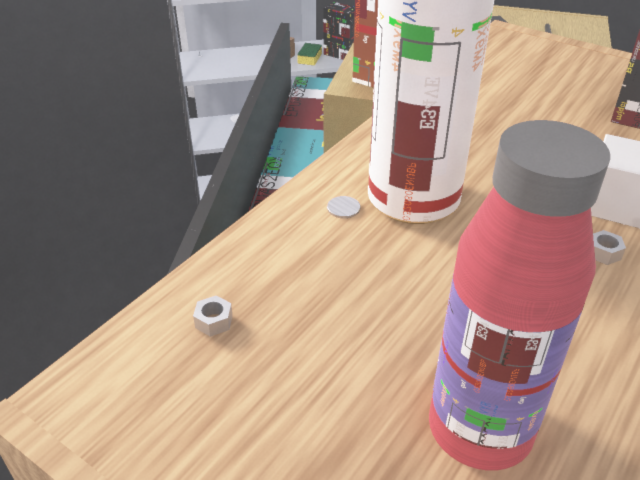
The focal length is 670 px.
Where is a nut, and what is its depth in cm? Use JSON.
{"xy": [211, 309], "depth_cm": 31.7}
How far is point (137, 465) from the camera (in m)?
0.258
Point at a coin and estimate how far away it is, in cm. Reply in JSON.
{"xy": [343, 207], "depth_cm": 38.0}
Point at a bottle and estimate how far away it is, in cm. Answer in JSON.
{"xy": [517, 293], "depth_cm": 19.8}
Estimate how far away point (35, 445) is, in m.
0.265
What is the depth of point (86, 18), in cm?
366.6
